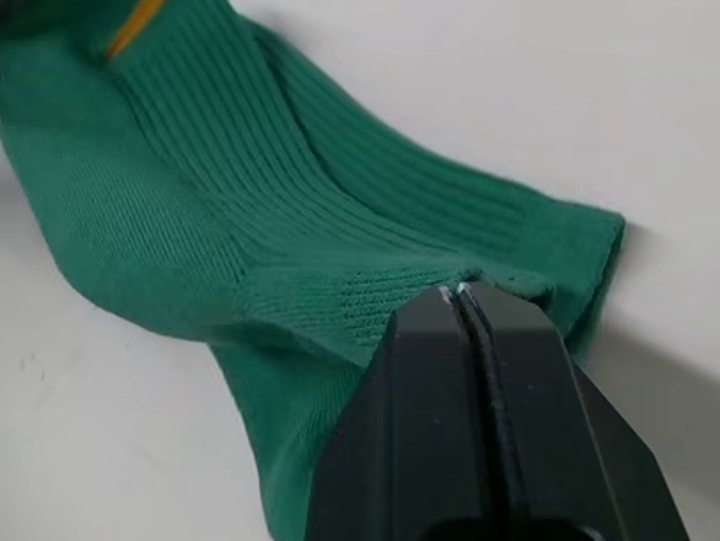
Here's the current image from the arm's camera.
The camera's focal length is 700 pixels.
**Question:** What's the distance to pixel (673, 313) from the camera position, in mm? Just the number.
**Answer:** 133

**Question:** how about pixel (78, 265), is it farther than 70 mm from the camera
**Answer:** Yep

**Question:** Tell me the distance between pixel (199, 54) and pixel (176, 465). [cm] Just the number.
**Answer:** 11.6

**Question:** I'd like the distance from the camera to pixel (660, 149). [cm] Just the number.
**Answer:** 14.5

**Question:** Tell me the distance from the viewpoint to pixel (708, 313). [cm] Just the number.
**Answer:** 13.0

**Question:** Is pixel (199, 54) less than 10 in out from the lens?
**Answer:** Yep

